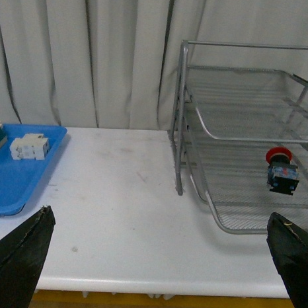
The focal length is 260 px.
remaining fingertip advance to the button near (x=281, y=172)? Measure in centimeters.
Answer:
23.5 centimeters from the fingertips.
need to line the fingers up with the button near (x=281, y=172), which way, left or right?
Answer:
From what I can see, right.
